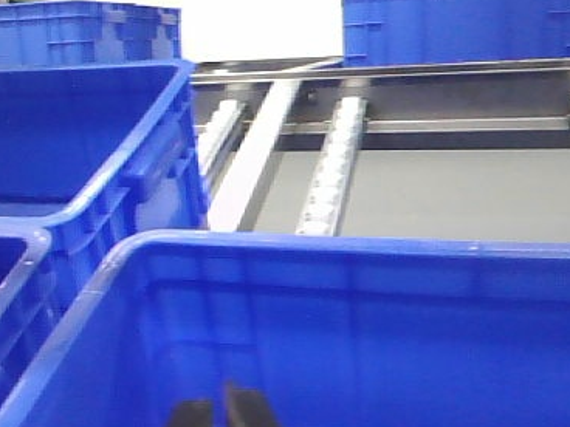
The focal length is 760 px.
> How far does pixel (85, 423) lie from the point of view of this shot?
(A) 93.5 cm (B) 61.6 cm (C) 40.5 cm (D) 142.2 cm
(C) 40.5 cm
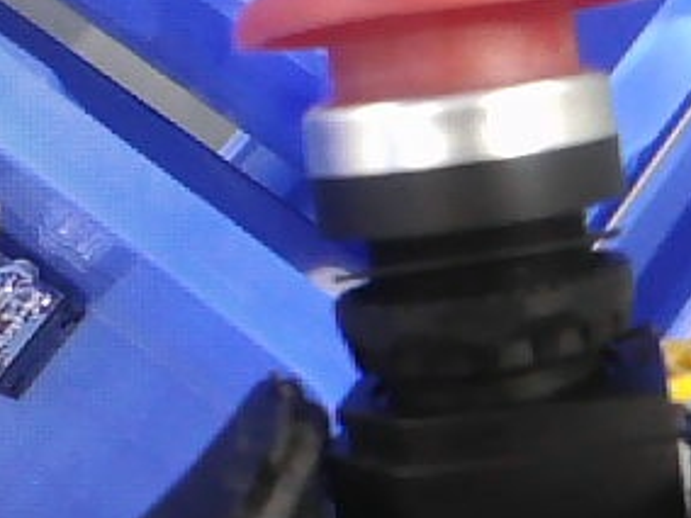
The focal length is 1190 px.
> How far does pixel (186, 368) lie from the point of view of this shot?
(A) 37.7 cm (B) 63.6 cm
(A) 37.7 cm
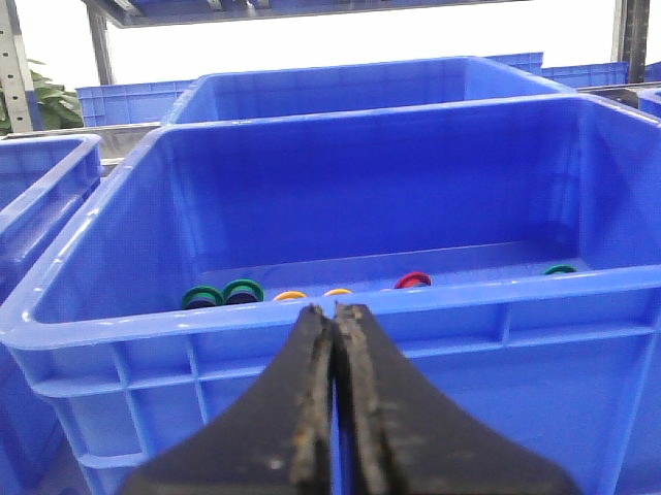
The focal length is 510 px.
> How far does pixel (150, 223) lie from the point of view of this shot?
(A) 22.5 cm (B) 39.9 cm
(B) 39.9 cm
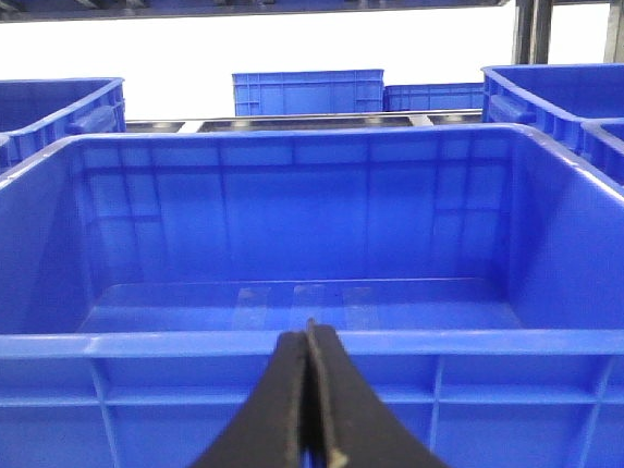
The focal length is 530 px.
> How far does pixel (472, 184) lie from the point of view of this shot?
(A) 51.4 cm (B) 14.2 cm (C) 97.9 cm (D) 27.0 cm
(A) 51.4 cm
